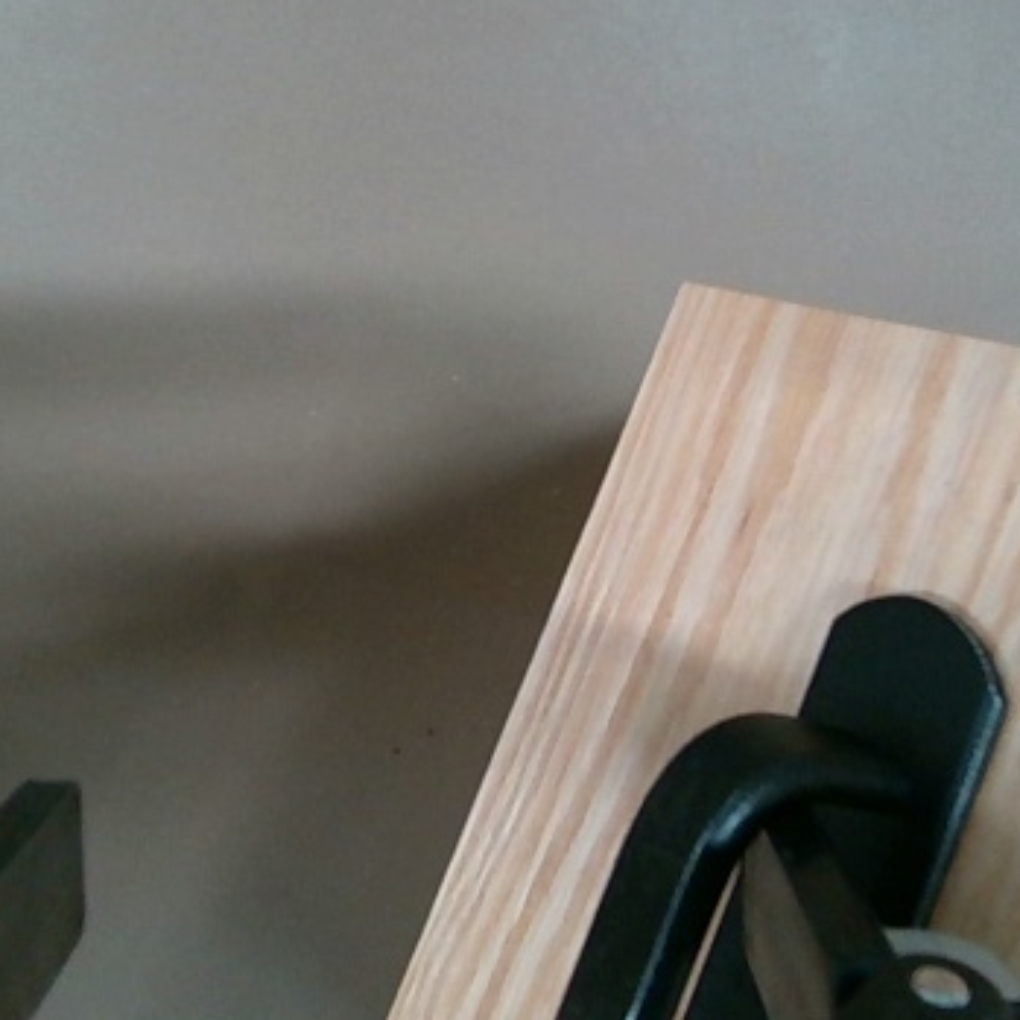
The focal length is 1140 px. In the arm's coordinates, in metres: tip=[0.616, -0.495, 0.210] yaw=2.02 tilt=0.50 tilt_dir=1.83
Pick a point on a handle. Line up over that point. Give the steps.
Handle: pixel (714, 866)
Where the gripper would land: (124, 416)
Offset right in the image ≈ 0.024 m
Offset up in the image ≈ -0.001 m
Image right, in the arm's axes = (cos(yaw), sin(yaw)) = (cos(2.02), sin(2.02)) = (-0.434, 0.901)
Image up, in the arm's axes = (-sin(yaw), cos(yaw)) = (-0.901, -0.434)
Move = offset right · image right + offset up · image up = 0.024 · (-0.434, 0.901) + (-0.001) · (-0.901, -0.434) = (-0.010, 0.022) m
Goal = tip + move = (0.616, -0.495) + (-0.010, 0.022) = (0.606, -0.473) m
Length of the move = √((-0.010)² + 0.022²) = 0.024 m
Lined up before the move (within 0.02 m)? 0.024 ≥ 0.02, so no
